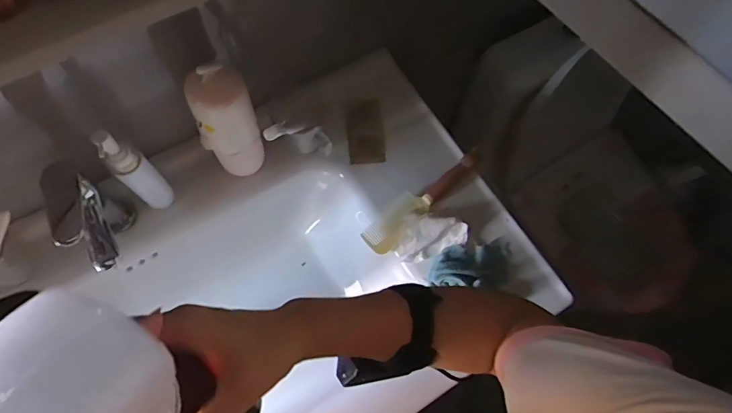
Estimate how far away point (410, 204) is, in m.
0.663
